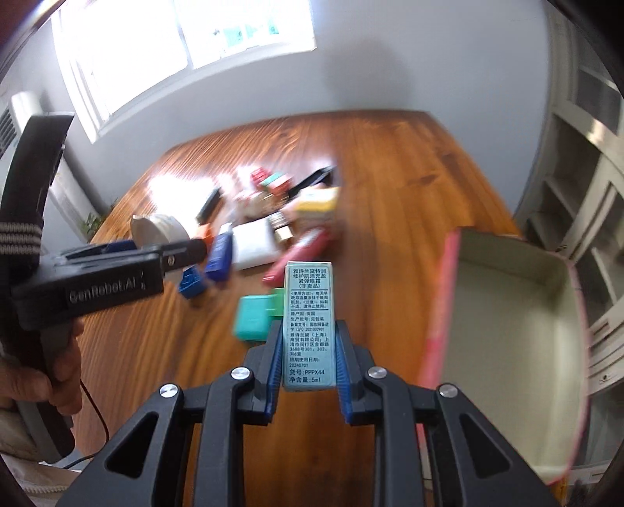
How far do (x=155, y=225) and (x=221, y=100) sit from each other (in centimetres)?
84.8

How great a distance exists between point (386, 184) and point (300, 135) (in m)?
0.306

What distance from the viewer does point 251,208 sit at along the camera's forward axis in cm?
33.7

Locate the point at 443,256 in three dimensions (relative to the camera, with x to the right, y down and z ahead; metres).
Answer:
(0.166, -0.013, 0.261)

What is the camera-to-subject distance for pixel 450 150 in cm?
41.4

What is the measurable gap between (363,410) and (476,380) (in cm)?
18.6

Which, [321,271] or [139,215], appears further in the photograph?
[139,215]

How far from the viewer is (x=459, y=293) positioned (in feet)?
0.735

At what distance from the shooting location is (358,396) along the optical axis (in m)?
0.070

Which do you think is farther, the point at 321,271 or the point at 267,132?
the point at 267,132

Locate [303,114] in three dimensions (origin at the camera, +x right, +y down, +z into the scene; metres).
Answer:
(-0.014, -0.491, 0.664)

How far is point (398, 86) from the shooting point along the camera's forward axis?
590mm

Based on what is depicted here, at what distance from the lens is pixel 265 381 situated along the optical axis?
0.073 meters

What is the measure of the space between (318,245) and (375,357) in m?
0.136

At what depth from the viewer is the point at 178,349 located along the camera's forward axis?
0.245 m

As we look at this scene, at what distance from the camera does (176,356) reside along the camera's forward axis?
24.0 cm

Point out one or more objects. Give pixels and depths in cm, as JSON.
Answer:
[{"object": "pink-sided box", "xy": [507, 332], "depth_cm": 18.3}, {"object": "small teal carton", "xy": [309, 324], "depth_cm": 10.9}]
